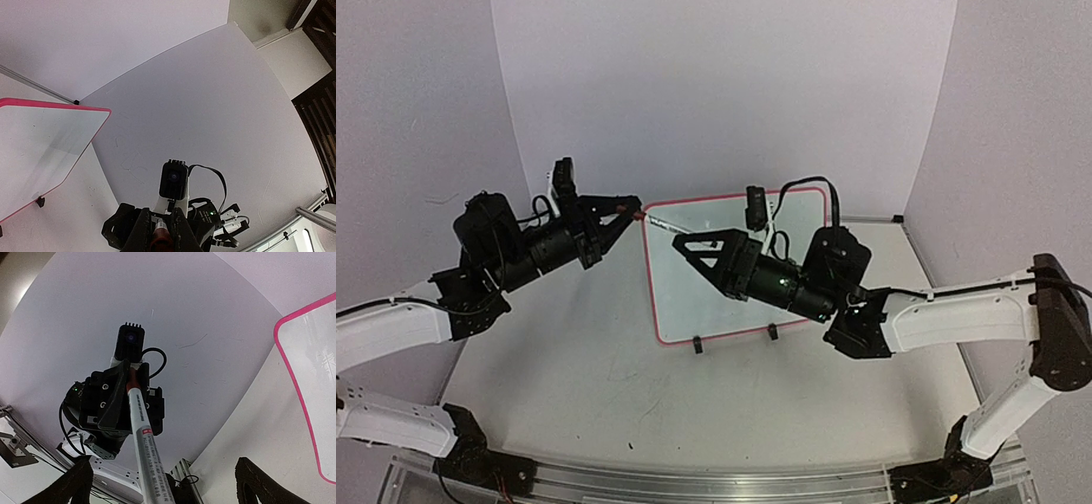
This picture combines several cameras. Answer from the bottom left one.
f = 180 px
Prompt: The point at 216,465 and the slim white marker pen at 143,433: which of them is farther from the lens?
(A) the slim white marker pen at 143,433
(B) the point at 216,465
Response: B

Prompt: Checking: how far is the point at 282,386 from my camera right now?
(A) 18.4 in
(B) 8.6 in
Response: A

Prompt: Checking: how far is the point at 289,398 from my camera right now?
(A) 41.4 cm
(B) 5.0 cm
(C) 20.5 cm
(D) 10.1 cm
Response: A

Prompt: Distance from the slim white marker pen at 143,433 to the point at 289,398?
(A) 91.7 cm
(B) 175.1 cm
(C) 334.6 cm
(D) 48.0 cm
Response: D

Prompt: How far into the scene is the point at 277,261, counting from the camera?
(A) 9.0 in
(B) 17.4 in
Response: B

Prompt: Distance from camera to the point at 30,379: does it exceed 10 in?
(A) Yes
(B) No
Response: A

